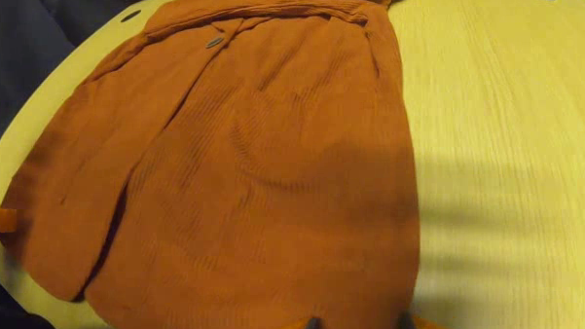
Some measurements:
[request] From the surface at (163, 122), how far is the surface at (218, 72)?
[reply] 3.0 inches
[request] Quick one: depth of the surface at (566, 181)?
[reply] 5.5 inches
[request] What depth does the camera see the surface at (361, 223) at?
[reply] 6.3 inches
